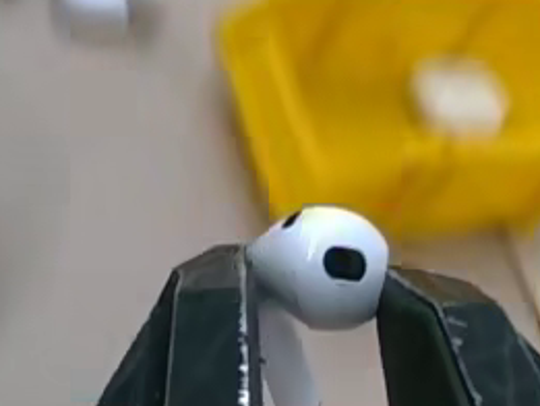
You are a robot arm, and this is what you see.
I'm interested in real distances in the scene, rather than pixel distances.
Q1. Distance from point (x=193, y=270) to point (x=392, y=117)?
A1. around 13.4in

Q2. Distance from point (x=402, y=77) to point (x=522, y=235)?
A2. around 4.0in

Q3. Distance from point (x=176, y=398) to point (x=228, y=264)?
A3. around 0.9in

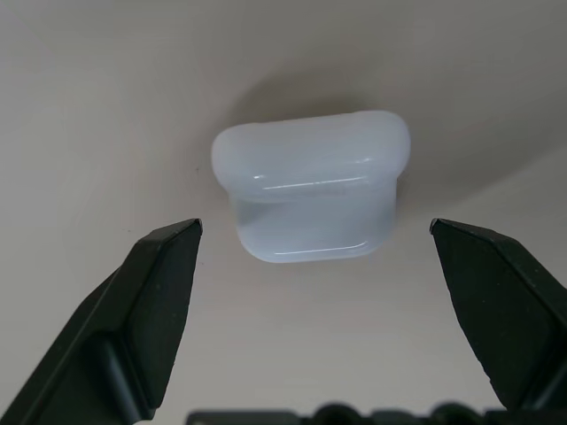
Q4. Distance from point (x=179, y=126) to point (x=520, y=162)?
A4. around 3.9in

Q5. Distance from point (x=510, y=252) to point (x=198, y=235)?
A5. around 3.0in

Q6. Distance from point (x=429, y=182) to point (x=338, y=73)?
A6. around 1.6in

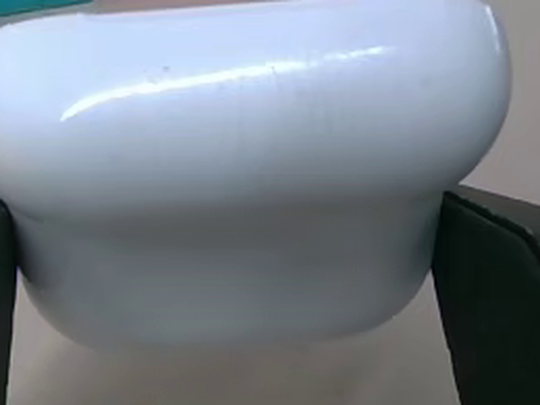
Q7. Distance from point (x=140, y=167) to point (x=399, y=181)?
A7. around 1.0in

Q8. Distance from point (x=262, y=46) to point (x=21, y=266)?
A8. around 1.6in

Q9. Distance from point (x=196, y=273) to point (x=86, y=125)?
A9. around 1.0in

